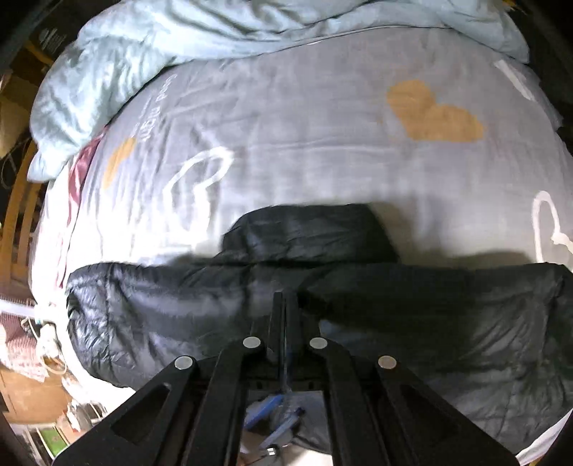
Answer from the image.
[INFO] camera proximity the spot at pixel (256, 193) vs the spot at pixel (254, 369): the spot at pixel (254, 369)
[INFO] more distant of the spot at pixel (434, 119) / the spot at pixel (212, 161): the spot at pixel (212, 161)
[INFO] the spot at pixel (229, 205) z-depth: 25.2 cm
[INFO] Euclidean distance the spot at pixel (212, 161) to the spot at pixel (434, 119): 29.9 cm
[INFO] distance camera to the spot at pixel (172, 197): 28.3 cm
